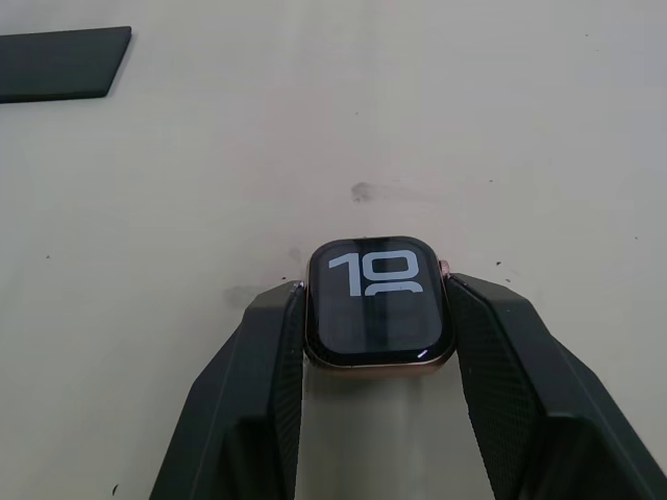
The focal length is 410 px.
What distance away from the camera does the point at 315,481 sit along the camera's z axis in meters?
0.093

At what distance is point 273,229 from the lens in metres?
0.133

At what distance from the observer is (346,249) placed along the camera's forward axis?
0.348 feet

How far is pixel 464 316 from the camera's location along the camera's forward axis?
0.291 ft

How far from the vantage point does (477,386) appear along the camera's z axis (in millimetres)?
80

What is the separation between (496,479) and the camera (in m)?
0.075

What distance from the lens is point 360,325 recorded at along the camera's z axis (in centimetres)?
9.4

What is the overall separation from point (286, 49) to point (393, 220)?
11.1cm

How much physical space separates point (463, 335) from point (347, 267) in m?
0.032

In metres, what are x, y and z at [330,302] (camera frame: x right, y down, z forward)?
(-0.001, 0.014, 0.098)

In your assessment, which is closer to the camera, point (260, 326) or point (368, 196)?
point (260, 326)

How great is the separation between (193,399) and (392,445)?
0.178 ft

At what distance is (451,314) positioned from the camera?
96 mm

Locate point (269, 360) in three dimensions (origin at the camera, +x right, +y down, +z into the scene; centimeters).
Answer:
(-1.1, 1.9, 6.7)

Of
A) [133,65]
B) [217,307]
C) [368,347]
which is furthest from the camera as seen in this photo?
[133,65]

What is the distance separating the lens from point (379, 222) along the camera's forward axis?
0.133m

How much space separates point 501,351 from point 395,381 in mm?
43

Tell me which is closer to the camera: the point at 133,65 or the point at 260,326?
the point at 260,326

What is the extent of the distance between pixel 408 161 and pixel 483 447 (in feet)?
0.320

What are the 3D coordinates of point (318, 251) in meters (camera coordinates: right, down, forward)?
(-0.004, 0.002, 0.108)

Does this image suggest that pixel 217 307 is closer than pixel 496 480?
No

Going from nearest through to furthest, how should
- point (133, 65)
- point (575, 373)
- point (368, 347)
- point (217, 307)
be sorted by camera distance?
point (575, 373), point (368, 347), point (217, 307), point (133, 65)

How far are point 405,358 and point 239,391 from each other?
4.0cm
